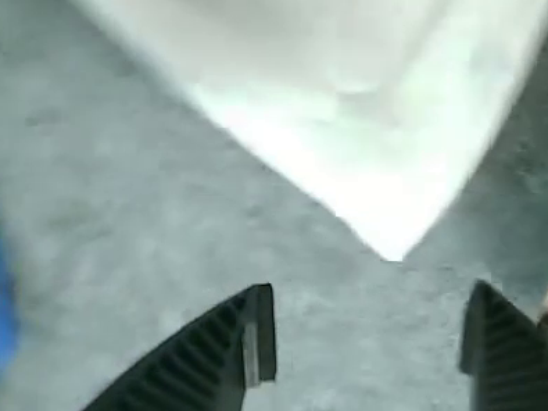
Prompt: From the camera's point of view, is the spot at [58, 185] or the spot at [260, 313] farther away?
Response: Probably the spot at [58, 185].

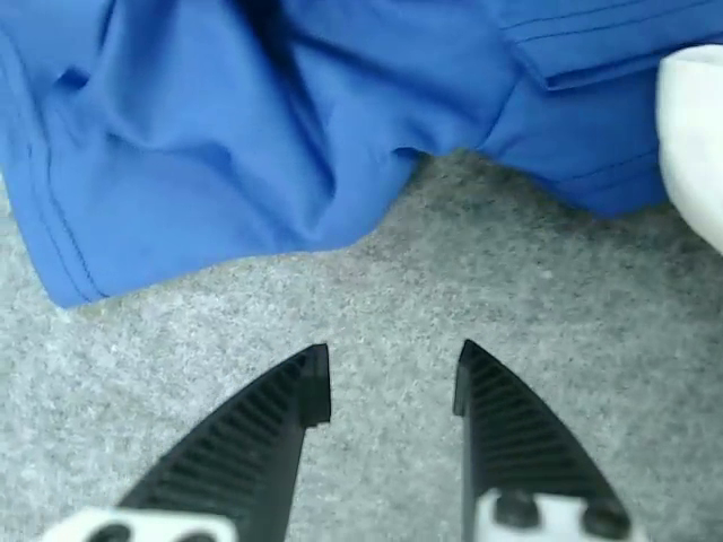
Prompt: From the camera's point of view, is the spot at [105, 341] or the spot at [339, 192] farther away?
Response: Probably the spot at [105, 341].

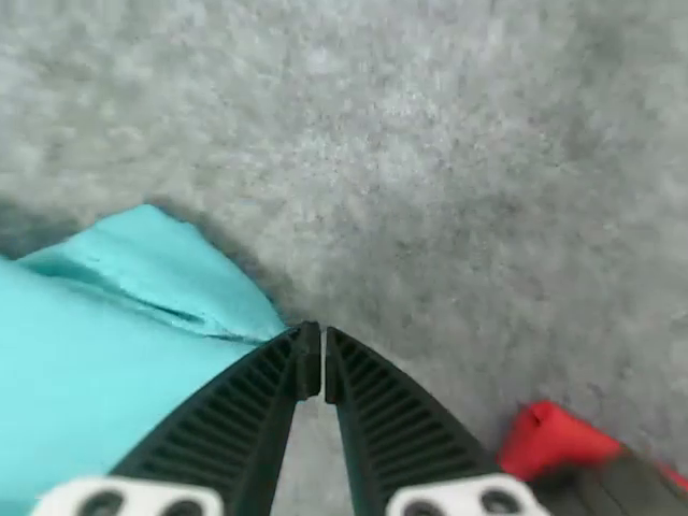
Prompt: From the camera's point of view, is the spot at [383, 371] or the spot at [421, 350] farther away?
Response: Probably the spot at [421, 350].

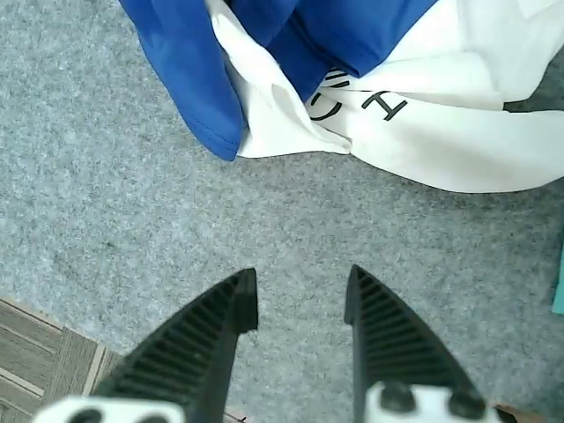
Prompt: From the camera's point of view, is the spot at [226, 338] or the spot at [200, 205] farther away?
Response: Probably the spot at [200, 205].

